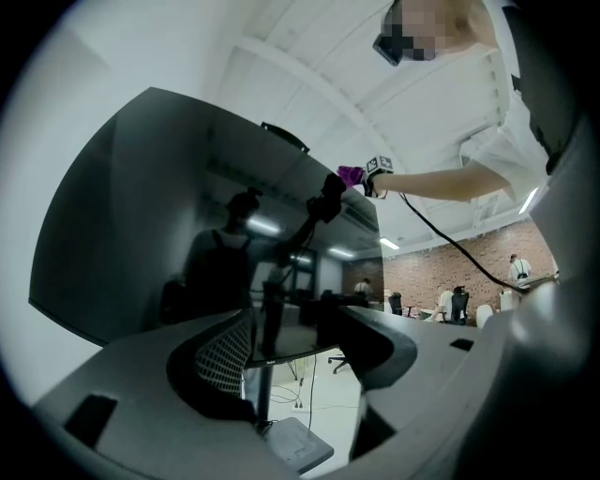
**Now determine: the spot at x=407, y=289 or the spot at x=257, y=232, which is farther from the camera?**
the spot at x=407, y=289

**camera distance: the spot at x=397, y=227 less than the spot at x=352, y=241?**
no

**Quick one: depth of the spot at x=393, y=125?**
around 1.23 meters

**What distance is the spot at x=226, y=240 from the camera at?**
around 0.29 meters

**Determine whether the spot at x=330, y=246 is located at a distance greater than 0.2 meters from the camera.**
yes

